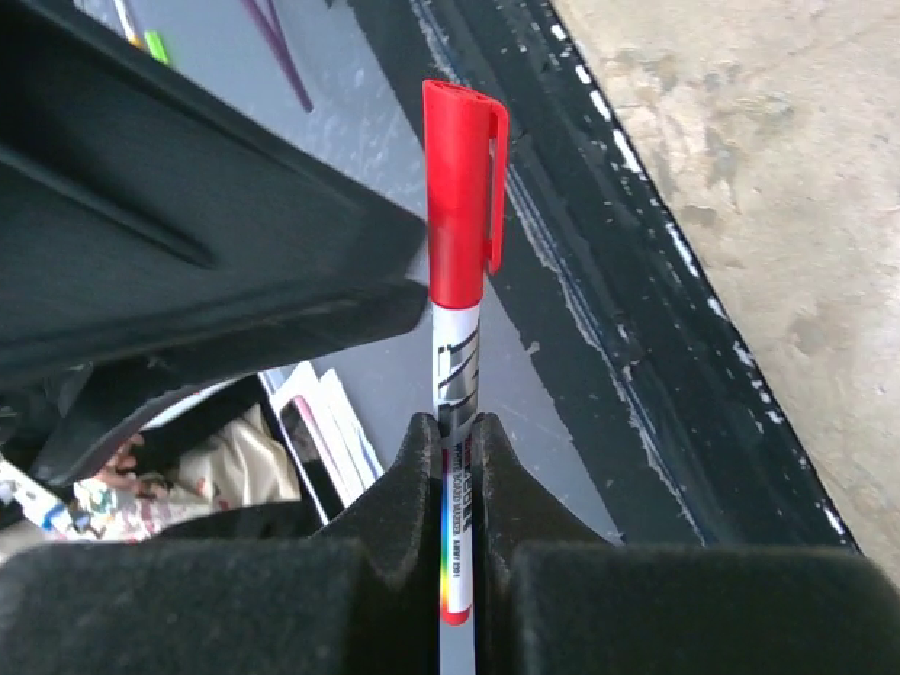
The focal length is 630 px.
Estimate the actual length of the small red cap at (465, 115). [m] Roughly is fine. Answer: 0.04
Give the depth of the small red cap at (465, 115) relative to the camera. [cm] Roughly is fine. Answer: 11
